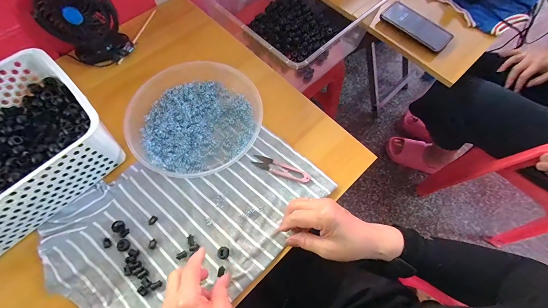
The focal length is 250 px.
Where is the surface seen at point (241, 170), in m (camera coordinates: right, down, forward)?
(-0.055, 0.029, 0.434)

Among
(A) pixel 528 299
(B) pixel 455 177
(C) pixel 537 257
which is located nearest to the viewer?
(A) pixel 528 299

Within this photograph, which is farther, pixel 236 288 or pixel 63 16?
pixel 63 16

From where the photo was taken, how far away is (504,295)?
32.0 cm

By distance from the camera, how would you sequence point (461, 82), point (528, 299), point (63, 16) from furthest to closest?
point (461, 82) → point (63, 16) → point (528, 299)

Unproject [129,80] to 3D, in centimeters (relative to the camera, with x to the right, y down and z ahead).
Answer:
(-29.8, -15.2, 52.0)

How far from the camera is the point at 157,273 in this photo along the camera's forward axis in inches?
14.47

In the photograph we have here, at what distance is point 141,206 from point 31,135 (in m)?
0.204

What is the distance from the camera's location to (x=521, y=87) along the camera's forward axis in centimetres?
66.0

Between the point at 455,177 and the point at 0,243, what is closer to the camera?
the point at 0,243

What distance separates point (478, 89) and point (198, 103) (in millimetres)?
653

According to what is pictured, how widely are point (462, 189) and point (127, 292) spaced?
1.159 m

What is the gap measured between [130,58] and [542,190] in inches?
42.80

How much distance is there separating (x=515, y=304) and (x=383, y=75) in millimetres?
1168

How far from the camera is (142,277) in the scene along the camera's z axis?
14.29 inches

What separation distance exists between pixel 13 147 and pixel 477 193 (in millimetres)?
1373

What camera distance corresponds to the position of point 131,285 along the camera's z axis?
35.9 cm

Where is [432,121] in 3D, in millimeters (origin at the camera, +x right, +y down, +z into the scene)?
(474, -98, 755)

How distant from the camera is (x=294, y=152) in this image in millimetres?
447

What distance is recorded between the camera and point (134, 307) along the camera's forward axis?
35.0cm

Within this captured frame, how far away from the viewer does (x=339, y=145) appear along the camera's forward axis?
1.635 ft

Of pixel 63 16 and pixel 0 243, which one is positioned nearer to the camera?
pixel 0 243

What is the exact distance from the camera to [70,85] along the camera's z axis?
1.187 feet
